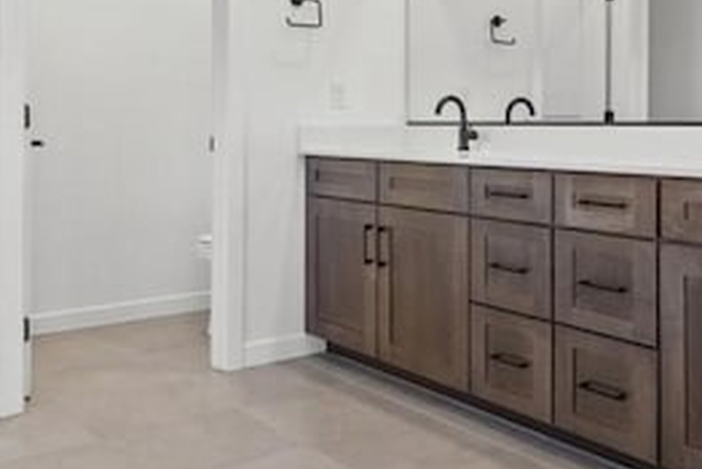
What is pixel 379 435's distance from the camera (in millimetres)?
2804

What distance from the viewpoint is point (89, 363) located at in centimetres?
364

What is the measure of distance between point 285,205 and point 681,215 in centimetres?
183

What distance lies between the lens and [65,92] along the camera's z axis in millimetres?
4082

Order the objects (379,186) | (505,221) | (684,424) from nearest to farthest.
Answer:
(684,424)
(505,221)
(379,186)

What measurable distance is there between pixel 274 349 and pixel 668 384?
181cm

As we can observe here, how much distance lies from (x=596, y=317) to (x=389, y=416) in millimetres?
864

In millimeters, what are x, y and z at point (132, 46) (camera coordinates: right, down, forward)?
(-1055, -920, 4235)

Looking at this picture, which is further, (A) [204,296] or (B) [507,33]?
(A) [204,296]

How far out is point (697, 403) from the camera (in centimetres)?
215

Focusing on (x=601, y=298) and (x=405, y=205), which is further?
(x=405, y=205)

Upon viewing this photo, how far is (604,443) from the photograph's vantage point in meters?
2.43

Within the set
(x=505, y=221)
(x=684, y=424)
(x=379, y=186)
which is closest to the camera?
(x=684, y=424)

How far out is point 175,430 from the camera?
9.48 ft

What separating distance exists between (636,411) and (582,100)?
123cm

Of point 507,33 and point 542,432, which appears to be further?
point 507,33

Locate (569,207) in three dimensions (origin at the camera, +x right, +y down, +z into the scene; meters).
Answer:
(0.63, -0.08, 2.47)

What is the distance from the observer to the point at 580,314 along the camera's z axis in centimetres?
246

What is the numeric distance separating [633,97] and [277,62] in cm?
143

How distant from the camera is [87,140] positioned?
13.7 ft

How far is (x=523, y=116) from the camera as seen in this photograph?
3344 mm

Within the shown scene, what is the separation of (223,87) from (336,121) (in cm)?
53

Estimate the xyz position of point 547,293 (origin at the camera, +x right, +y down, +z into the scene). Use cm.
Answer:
(58, 17, 256)
